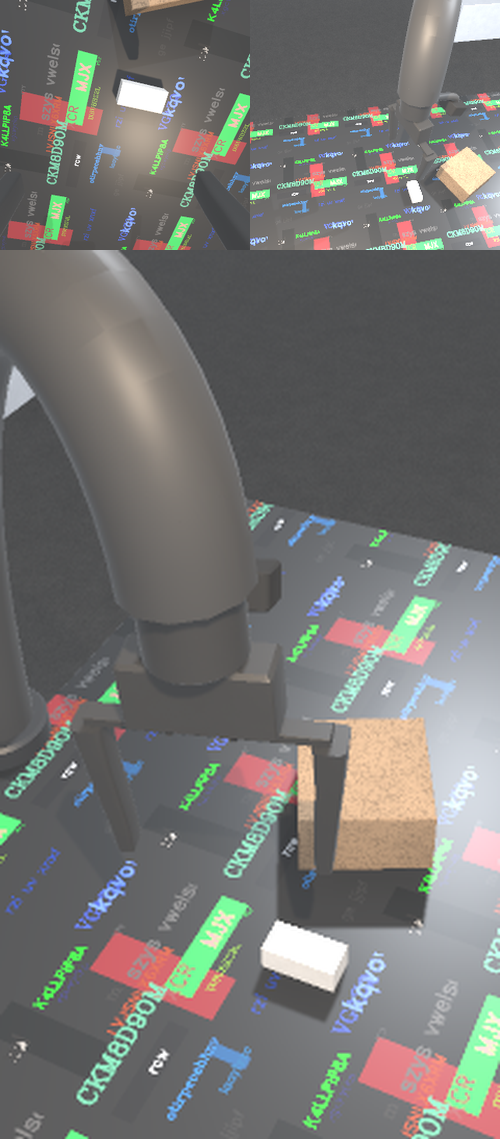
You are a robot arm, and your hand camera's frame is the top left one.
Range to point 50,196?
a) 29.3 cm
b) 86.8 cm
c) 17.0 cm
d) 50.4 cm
a) 29.3 cm
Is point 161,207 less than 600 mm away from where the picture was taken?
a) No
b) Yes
b) Yes
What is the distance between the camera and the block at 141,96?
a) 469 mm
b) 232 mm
b) 232 mm
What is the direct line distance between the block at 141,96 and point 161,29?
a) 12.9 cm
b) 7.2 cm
b) 7.2 cm
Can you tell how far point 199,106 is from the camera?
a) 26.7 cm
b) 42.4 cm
a) 26.7 cm
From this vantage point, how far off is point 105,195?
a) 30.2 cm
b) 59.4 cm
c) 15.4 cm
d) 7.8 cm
a) 30.2 cm
